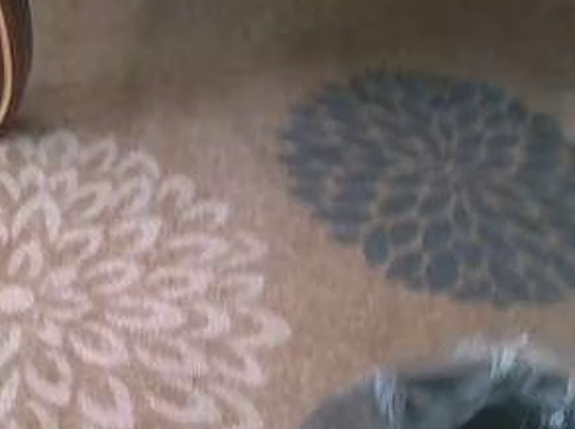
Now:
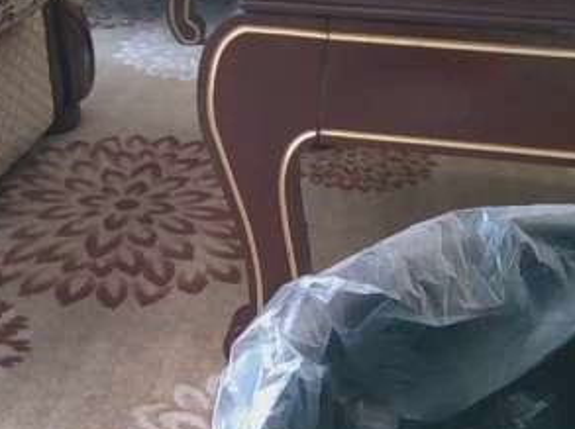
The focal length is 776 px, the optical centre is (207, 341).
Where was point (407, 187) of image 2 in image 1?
out of view
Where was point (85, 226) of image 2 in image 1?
out of view
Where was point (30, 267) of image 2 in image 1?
out of view
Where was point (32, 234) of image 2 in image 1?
out of view
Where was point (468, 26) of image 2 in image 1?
out of view
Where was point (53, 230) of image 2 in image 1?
out of view
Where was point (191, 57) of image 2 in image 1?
out of view
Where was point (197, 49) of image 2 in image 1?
out of view
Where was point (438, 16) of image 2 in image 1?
out of view
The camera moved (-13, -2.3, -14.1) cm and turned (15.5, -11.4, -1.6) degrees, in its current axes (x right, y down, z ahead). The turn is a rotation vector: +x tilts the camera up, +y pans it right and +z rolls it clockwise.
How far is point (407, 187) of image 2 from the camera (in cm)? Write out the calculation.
Match in image 1: out of view, so can't triangulate
Estimated depth ≈ 135.2 cm
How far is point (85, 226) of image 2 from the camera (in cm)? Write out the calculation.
Match in image 1: out of view, so can't triangulate
Estimated depth ≈ 123.0 cm
